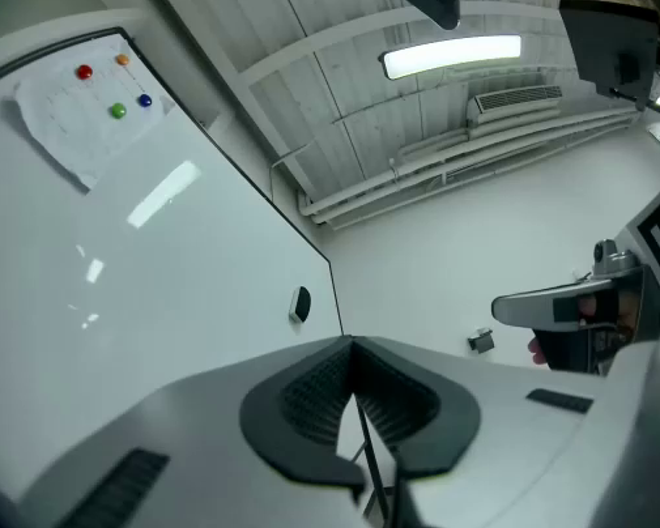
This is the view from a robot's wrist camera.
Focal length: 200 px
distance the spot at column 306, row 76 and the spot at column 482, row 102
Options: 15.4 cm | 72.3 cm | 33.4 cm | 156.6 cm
156.6 cm

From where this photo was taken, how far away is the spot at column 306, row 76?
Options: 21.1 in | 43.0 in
43.0 in

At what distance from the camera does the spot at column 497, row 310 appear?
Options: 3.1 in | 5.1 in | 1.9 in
5.1 in

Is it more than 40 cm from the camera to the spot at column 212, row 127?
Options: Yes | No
Yes

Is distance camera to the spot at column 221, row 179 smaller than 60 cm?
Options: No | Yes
Yes

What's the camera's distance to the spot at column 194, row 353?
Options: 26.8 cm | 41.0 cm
26.8 cm

